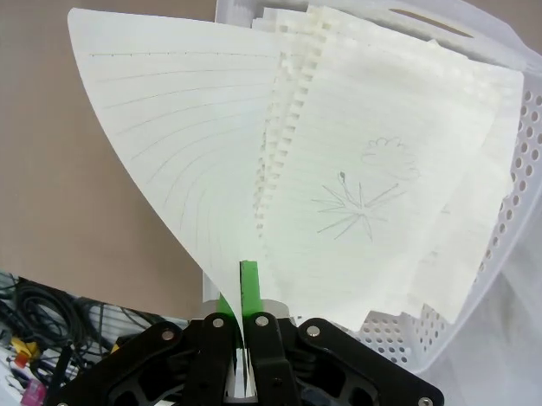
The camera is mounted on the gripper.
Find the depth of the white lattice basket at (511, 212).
Around 0.179 meters.
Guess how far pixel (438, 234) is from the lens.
Around 0.221 meters.
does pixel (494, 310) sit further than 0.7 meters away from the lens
Yes.
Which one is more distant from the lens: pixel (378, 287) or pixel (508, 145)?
Pixel (378, 287).
